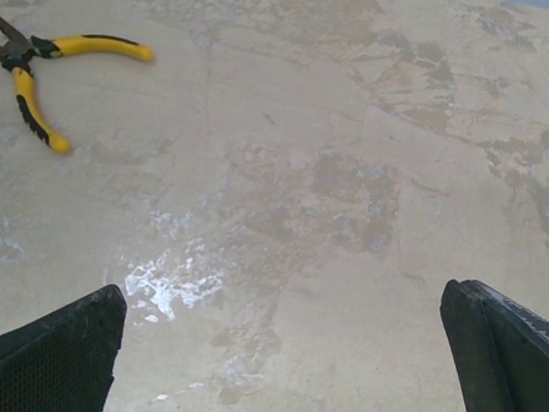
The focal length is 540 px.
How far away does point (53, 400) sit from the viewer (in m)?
0.101

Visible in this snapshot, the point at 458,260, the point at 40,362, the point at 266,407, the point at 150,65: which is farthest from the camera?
the point at 150,65

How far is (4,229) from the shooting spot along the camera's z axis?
0.398 metres

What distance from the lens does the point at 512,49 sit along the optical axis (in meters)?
0.508

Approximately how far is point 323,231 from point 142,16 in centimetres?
25.3

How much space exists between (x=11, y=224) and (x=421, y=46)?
38.0cm

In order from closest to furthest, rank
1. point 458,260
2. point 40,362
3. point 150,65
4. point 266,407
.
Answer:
point 40,362
point 266,407
point 458,260
point 150,65

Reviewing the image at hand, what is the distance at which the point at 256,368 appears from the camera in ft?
1.215

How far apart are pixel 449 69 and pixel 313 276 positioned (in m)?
0.244

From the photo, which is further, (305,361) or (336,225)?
(336,225)

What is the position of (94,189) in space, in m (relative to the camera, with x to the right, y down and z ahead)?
(-0.134, -0.013, 0.415)

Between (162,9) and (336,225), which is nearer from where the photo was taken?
(336,225)

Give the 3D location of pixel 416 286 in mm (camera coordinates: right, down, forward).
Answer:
(109, 62, 402)

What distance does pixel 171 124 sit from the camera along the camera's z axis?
443 millimetres

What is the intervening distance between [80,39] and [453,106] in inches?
12.84

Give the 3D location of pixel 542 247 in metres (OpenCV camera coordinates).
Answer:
(0.221, 0.035, 0.424)

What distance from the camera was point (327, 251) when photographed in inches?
16.09

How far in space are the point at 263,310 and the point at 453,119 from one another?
241 mm

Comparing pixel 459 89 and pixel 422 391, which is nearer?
pixel 422 391

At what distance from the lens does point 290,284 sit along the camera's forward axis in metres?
0.396

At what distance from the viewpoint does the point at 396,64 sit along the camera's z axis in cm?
48.8

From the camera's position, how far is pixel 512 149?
46.1 cm

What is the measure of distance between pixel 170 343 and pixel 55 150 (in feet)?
0.563
